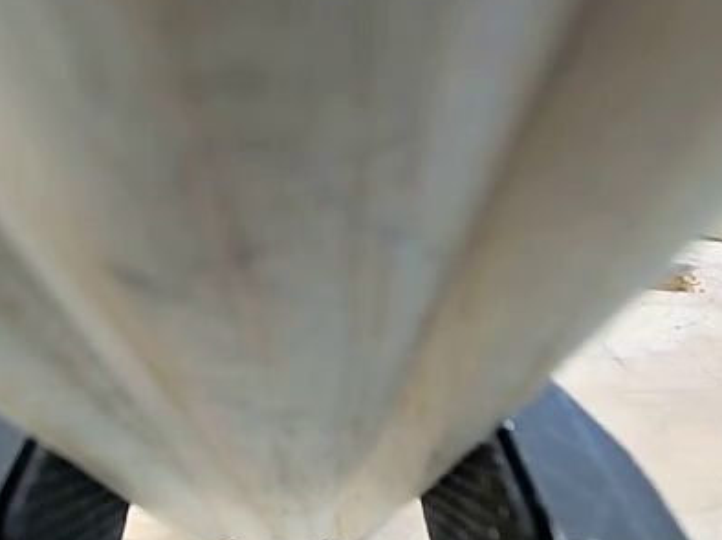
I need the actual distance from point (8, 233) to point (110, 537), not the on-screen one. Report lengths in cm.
5.1 centimetres
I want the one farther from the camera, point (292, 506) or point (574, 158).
Point (292, 506)
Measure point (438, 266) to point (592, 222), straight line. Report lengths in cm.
1.2 centimetres
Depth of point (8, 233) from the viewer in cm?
4.0 centimetres
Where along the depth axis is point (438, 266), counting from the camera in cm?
4.8 centimetres
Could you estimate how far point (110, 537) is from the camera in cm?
7.1 centimetres
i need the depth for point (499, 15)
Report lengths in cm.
3.4 centimetres
